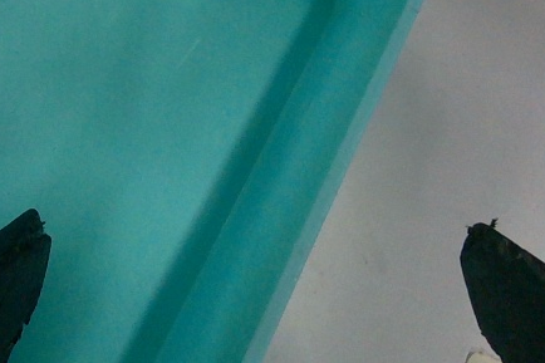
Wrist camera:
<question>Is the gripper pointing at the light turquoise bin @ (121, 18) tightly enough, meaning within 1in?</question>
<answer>Nope.</answer>
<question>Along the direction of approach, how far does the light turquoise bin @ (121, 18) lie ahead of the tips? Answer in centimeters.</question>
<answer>14.5cm.</answer>
